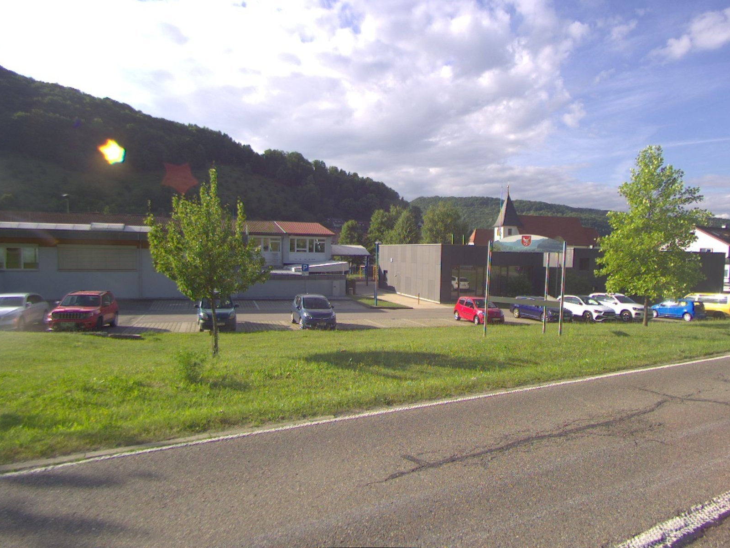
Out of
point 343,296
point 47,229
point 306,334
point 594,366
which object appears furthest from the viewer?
point 343,296

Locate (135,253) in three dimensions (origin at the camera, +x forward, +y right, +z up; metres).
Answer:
(33.24, -16.85, 1.47)

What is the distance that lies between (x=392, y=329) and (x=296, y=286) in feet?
63.9

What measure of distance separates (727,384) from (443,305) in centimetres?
2842

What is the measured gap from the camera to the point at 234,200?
1156 cm

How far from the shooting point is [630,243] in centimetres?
2011

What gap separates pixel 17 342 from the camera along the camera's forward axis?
515 inches

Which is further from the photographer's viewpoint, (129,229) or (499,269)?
(499,269)

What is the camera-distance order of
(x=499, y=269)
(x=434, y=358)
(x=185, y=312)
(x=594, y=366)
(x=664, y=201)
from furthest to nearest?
(x=499, y=269)
(x=185, y=312)
(x=664, y=201)
(x=434, y=358)
(x=594, y=366)

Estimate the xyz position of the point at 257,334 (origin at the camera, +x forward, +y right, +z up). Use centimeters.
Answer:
(1842, -440, -235)

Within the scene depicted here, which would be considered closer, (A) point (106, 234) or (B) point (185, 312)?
(B) point (185, 312)

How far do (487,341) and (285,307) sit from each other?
20.5 m

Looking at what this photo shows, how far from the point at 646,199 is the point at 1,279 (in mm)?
38981

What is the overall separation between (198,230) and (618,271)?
61.6 ft

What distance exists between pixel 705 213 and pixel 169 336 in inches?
886

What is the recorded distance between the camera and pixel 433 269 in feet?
130

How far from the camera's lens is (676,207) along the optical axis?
19.8m

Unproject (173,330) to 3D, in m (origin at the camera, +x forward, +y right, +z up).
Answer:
(19.06, -8.09, -2.29)

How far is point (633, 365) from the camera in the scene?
7.73 m

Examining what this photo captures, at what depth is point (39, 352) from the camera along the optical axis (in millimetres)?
11625

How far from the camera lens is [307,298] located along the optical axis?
36673 mm

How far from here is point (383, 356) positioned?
984 centimetres
